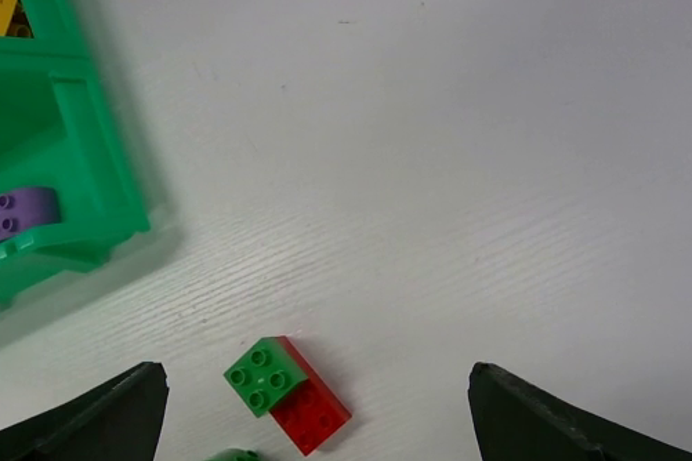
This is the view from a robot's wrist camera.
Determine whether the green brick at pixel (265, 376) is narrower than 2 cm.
no

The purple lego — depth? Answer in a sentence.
It's about 35.7 cm away.

